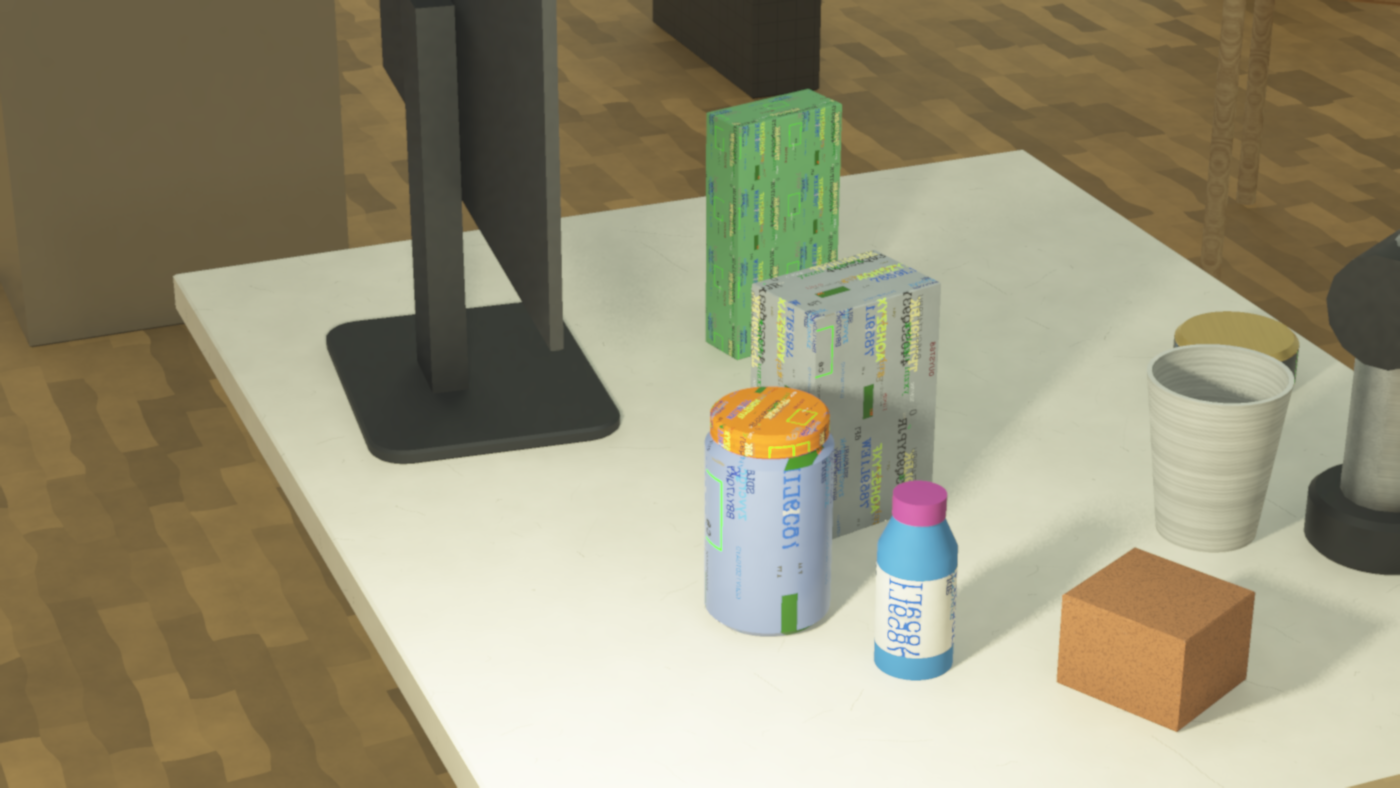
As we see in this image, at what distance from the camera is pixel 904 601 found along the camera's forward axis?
4.861 feet

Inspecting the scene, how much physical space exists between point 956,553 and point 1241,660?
0.559 feet

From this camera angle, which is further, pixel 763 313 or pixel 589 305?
pixel 589 305

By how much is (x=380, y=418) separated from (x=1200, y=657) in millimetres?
599

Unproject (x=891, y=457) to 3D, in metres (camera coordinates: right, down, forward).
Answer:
(0.118, 0.039, 1.655)

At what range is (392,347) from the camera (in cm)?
188.4

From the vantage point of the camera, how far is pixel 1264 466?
1615 millimetres

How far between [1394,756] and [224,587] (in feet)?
5.522

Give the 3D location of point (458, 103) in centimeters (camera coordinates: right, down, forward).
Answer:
(-15.7, -18.9, 174.1)

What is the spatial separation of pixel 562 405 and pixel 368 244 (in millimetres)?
1991

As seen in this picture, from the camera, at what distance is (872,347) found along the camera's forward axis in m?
1.612

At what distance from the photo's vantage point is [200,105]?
133.06 inches

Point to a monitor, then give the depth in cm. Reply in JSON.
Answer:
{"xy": [514, 201], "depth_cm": 160.4}

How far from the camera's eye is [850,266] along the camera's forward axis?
5.407 ft

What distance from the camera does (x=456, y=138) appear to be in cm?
174.4

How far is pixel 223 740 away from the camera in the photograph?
8.524ft

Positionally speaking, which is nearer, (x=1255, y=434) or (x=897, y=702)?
(x=897, y=702)

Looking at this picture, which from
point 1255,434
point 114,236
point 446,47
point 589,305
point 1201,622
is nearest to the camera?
point 1201,622
